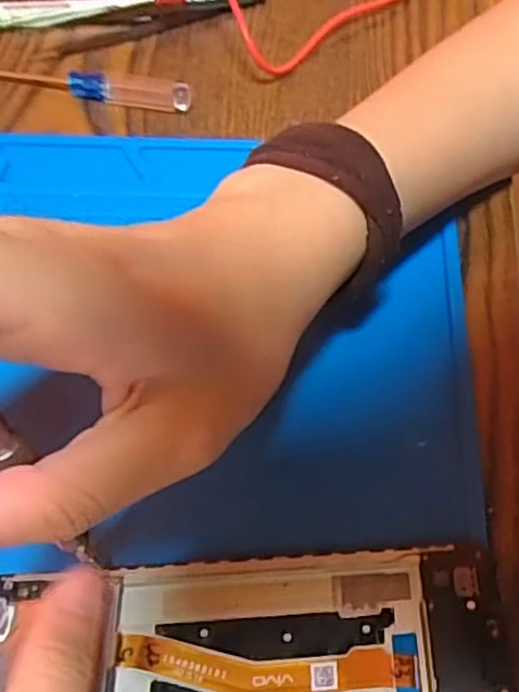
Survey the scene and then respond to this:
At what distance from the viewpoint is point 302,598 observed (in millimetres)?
191

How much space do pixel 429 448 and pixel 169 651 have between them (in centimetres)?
10.1

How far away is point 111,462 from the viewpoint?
6.07 inches

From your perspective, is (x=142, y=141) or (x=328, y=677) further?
(x=142, y=141)

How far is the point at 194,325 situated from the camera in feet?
0.525

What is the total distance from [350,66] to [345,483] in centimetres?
21.9

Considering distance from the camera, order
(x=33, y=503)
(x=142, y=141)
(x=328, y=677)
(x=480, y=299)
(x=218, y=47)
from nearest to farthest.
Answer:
(x=33, y=503), (x=328, y=677), (x=480, y=299), (x=142, y=141), (x=218, y=47)

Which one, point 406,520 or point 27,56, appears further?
point 27,56

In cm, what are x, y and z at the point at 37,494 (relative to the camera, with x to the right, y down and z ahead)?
(-4.4, 3.1, 14.8)

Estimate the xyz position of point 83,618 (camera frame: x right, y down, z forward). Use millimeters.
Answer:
(-44, 70, 179)

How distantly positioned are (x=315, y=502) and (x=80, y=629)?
7.6cm

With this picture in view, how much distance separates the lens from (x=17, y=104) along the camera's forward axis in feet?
1.141

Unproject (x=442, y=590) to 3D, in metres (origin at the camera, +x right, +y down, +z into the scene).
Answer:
(0.051, 0.069, 0.184)

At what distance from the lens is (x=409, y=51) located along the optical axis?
36.2 cm

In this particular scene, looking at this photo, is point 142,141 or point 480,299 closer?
point 480,299

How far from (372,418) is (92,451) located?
10.5 centimetres

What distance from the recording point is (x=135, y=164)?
316mm

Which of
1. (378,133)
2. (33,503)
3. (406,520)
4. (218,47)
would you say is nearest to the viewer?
(33,503)

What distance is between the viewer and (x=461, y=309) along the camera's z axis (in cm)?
25.4

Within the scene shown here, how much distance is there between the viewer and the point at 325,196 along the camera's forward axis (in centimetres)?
21.1

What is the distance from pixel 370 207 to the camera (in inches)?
8.30

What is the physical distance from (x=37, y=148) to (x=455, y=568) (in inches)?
9.68
